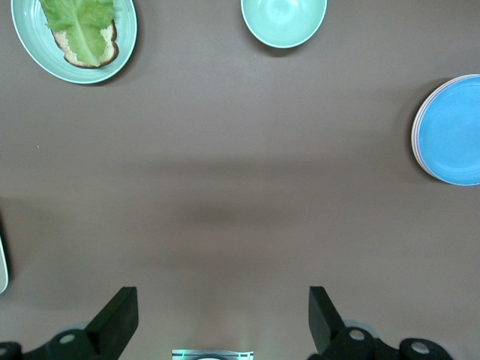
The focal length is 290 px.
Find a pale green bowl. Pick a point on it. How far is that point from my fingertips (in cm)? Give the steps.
Where the fingertips would meet: at (224, 293), depth ≈ 16.4 cm
Pale green bowl: at (283, 22), depth ≈ 49.7 cm
Ahead = object depth - fingertip depth = 49.7 - 16.4 = 33.3 cm
Right of the fingertips ≈ 8.2 cm
Down from the fingertips ≈ -34.0 cm
Total distance = √(ahead² + right² + down²) = √(33.3² + 8.2² + (-34.0)²) = 48.3 cm
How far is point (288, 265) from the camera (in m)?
0.626
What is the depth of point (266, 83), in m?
0.530
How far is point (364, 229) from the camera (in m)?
0.608
